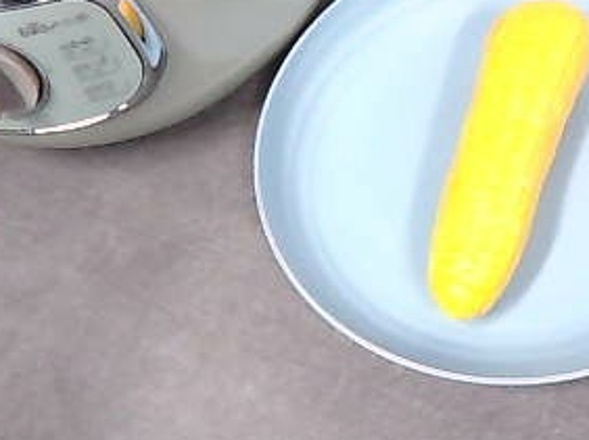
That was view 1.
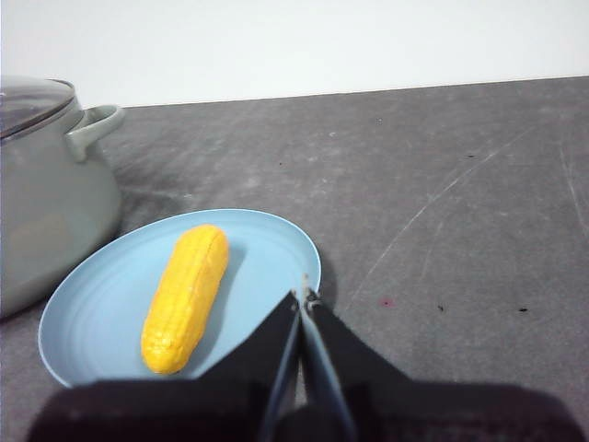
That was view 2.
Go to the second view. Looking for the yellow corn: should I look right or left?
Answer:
Left.
